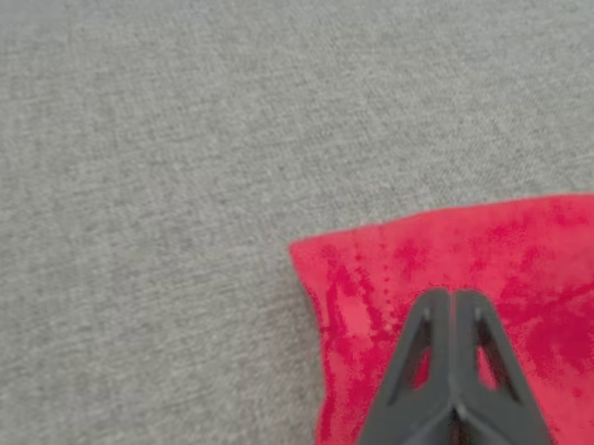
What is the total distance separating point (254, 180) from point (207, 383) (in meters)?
0.049

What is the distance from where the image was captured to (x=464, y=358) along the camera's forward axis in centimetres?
8.4

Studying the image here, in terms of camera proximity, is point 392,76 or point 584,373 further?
point 392,76

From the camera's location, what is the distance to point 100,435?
0.111 m

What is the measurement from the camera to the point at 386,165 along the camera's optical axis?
0.147 m

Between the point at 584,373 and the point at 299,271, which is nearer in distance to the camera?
the point at 584,373

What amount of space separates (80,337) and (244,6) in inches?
4.42

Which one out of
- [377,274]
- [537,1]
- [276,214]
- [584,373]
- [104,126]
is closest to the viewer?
[584,373]

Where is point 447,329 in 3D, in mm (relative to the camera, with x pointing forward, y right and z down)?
(91, 22, 16)

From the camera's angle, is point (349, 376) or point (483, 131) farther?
point (483, 131)

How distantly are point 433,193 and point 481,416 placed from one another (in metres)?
0.076

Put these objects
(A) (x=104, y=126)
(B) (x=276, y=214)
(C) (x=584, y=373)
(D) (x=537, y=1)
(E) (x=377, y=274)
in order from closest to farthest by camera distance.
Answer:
(C) (x=584, y=373) → (E) (x=377, y=274) → (B) (x=276, y=214) → (A) (x=104, y=126) → (D) (x=537, y=1)

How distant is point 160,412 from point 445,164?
3.24 inches

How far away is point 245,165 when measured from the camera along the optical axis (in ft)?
0.490

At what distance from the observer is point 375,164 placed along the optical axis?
0.485 feet

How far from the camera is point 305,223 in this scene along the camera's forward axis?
13.7 cm

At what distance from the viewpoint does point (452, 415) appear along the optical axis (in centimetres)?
7.5

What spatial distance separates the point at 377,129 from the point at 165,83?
5.5 centimetres

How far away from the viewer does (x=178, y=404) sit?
0.114 m

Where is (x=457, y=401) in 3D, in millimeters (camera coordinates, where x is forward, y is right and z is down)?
(76, 20, 23)

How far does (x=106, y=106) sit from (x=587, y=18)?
14.5 cm

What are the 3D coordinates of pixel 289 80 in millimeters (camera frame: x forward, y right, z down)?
(170, -1, -37)

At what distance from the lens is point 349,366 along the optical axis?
0.355 ft
